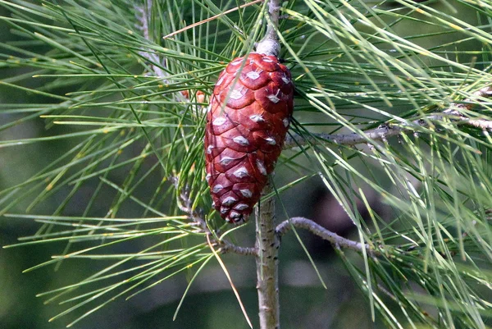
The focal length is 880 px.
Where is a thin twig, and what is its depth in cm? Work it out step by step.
Position in the image: (320, 233)
Endpoints: (280, 223), (372, 250)
Span in pixels = sqrt((372 - 280)**2 + (250 - 223)**2) = 96 px
True span ~ 5.8 cm
Depth = focal length * true span / span in pixels = 880 * 5.8 / 96 = 53.2 cm
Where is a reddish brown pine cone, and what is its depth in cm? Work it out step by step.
Position in the image: (246, 131)
Endpoints: (226, 220), (261, 54)
Span in pixels = sqrt((261 - 226)**2 + (220 - 54)**2) = 170 px
True span ~ 8.2 cm
Depth = focal length * true span / span in pixels = 880 * 8.2 / 170 = 42.4 cm
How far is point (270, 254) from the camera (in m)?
0.517
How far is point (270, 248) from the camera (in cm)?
51.4
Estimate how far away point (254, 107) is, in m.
0.421
